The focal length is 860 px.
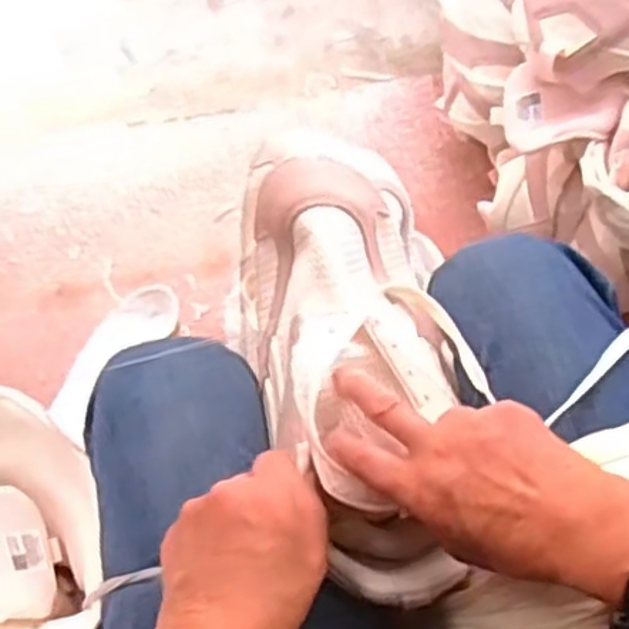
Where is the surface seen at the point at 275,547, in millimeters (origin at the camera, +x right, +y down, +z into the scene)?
(-17, 101, 369)

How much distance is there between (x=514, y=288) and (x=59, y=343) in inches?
23.33

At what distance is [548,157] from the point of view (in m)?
0.796

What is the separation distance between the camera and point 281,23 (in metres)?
1.040

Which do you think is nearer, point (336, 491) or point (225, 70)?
point (336, 491)

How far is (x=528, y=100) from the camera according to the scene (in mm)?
740

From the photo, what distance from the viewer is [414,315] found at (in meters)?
0.500

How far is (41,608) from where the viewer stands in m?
0.514

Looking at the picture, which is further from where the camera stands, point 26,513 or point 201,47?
point 201,47

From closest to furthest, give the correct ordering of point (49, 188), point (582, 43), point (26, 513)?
point (26, 513)
point (582, 43)
point (49, 188)

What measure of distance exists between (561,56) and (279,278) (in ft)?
1.123

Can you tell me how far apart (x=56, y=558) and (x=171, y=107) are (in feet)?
1.956

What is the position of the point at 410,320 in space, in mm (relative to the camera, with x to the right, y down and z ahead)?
(56, 4, 498)

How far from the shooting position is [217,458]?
455 mm

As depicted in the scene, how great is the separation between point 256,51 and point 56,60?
235 millimetres

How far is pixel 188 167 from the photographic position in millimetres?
986

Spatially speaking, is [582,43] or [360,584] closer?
[360,584]

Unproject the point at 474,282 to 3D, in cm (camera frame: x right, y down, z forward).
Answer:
(9.4, -1.8, 50.2)

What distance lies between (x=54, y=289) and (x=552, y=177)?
1.734 ft

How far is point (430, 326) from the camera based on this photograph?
0.500m

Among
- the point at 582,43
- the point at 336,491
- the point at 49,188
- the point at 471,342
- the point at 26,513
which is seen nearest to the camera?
the point at 336,491

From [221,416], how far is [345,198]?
0.134m

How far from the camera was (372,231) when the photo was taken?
0.481 meters
